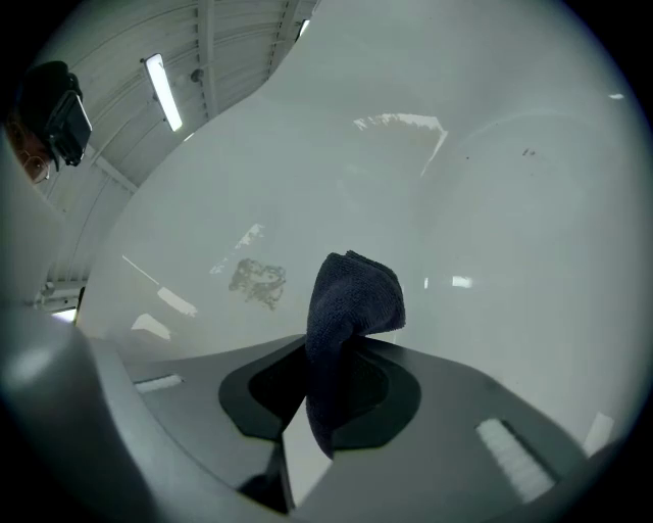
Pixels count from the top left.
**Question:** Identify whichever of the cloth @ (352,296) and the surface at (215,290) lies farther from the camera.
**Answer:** The surface at (215,290).

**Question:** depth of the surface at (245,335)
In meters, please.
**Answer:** About 0.146 m.

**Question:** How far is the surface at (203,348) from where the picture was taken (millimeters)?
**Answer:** About 129 mm.

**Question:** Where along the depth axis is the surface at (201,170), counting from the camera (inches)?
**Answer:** About 6.6 in.

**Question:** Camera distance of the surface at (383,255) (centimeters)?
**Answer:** About 20.2 cm.

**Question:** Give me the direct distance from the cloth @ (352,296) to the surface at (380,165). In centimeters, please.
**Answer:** About 25.0 cm.

